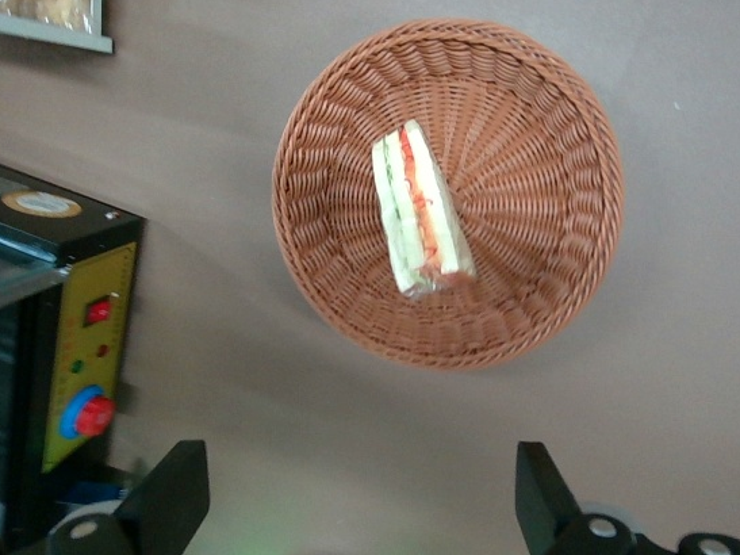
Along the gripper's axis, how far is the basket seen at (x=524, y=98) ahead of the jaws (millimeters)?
Roughly 305 mm ahead of the tips.
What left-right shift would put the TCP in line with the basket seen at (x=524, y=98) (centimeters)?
Maybe 11.3 cm right.
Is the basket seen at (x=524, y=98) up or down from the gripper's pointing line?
The gripper should go up.
